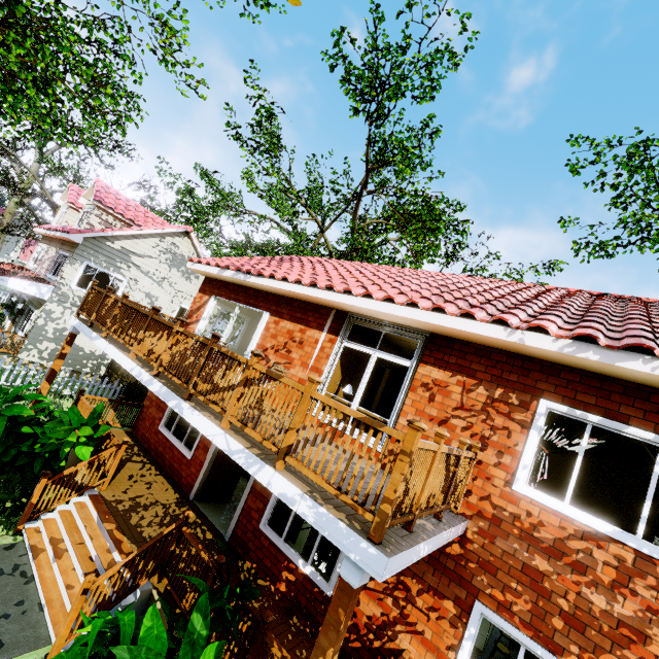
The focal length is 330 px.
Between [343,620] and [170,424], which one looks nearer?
[343,620]

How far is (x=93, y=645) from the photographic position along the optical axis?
3496 mm

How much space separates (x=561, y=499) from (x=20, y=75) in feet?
41.6

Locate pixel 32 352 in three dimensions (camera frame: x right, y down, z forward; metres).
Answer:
(-13.40, 1.04, 14.86)

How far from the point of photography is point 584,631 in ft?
13.1

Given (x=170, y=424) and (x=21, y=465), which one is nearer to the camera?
(x=21, y=465)

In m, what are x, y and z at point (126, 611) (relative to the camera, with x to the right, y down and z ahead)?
(-2.26, 3.13, 3.67)

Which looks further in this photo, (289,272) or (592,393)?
(289,272)

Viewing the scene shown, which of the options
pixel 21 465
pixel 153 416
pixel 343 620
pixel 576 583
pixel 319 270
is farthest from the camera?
pixel 153 416

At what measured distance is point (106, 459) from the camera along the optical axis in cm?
711

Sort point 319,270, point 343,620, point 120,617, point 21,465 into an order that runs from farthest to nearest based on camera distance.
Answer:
point 319,270 > point 21,465 > point 120,617 > point 343,620

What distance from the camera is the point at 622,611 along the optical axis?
3.88 meters

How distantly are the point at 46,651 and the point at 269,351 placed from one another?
19.9ft

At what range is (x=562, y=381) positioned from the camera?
4945 mm

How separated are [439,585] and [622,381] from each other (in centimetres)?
395

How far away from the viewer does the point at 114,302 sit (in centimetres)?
781

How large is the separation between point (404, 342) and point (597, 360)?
4911mm

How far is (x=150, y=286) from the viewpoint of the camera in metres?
18.0

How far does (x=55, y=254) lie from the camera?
16.9 m

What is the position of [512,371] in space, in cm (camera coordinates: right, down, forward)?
(297, 68, 536)

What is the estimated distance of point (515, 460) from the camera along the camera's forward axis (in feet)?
16.2

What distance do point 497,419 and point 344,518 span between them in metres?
3.33

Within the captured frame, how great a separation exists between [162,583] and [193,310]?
7859mm
